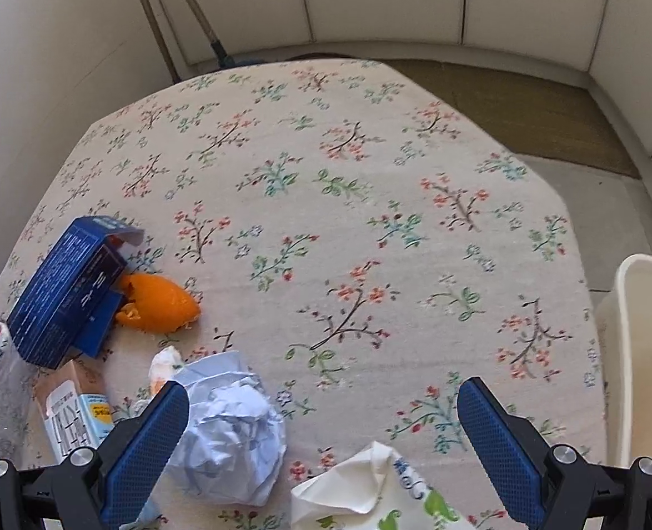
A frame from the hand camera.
In this image, the depth of the spot at (255, 321) is roughly 21.4 cm.
Subtracting the depth of the spot at (243, 393) from that of the spot at (287, 139) gives 15.9 cm.
The range from the camera to the spot at (201, 442) is 11.8 cm.
Of the spot at (163, 413) and the spot at (509, 154), the shallower in depth is the spot at (163, 413).
Looking through the camera, the spot at (280, 378) is about 19.3 cm away.
